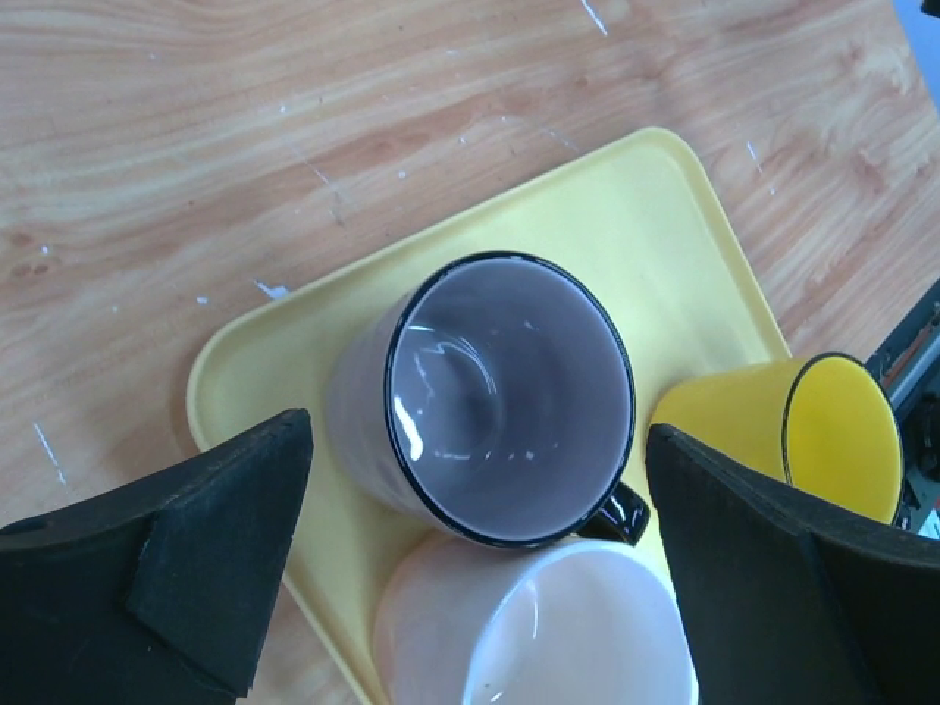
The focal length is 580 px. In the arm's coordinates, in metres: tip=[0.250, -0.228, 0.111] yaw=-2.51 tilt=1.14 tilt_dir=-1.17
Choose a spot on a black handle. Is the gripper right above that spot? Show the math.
Black handle: at (622, 520)
Going straight down, the gripper lands at: (369, 446)
Gap right in the image ~ 0.071 m
Gap up in the image ~ -0.026 m
Image right, in the arm's axes = (cos(yaw), sin(yaw)) = (cos(-2.51), sin(-2.51)) = (-0.807, -0.590)
Image up, in the arm's axes = (-sin(yaw), cos(yaw)) = (0.590, -0.807)
Move = gap right * image right + gap up * image up = 0.071 * (-0.807, -0.590) + (-0.026) * (0.590, -0.807) = (-0.073, -0.021) m
Target = tip + move = (0.250, -0.228) + (-0.073, -0.021) = (0.177, -0.249) m
Distance to move = sqrt((-0.073)**2 + (-0.021)**2) = 0.076 m
Lined up (within 0.02 m)? 0.076 >= 0.02, so no
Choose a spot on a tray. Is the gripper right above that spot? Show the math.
Tray: at (627, 216)
Going straight down, the gripper lands at: (369, 446)
Gap right in the image ~ 0.139 m
Gap up in the image ~ 0.134 m
Image right, in the arm's axes = (cos(yaw), sin(yaw)) = (cos(-2.51), sin(-2.51)) = (-0.807, -0.590)
Image up, in the arm's axes = (-sin(yaw), cos(yaw)) = (0.590, -0.807)
Move = gap right * image right + gap up * image up = 0.139 * (-0.807, -0.590) + 0.134 * (0.590, -0.807) = (-0.033, -0.190) m
Target = tip + move = (0.250, -0.228) + (-0.033, -0.190) = (0.217, -0.418) m
Distance to move = sqrt((-0.033)**2 + (-0.190)**2) = 0.193 m
Lined up (within 0.02 m)? 0.193 >= 0.02, so no
